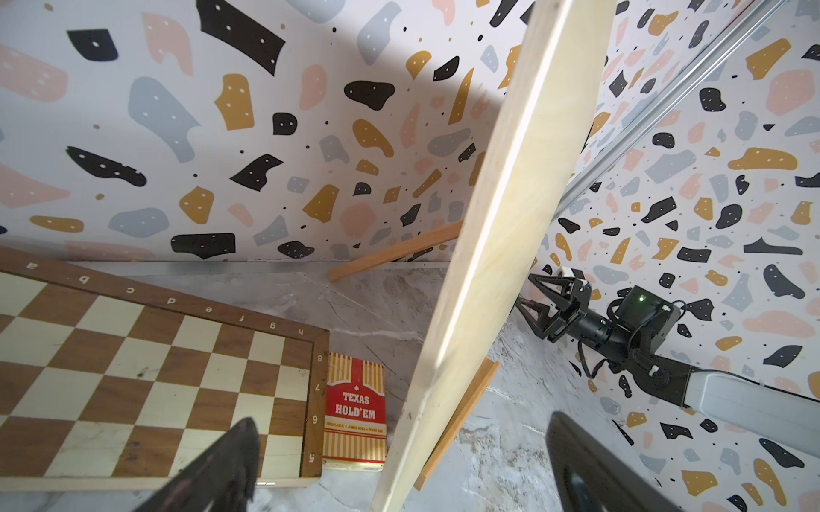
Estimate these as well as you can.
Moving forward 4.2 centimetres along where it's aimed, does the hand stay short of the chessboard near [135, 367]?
yes
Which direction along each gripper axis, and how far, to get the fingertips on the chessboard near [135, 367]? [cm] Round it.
The gripper should go 18 centimetres to the left, 5 centimetres down and 8 centimetres forward.
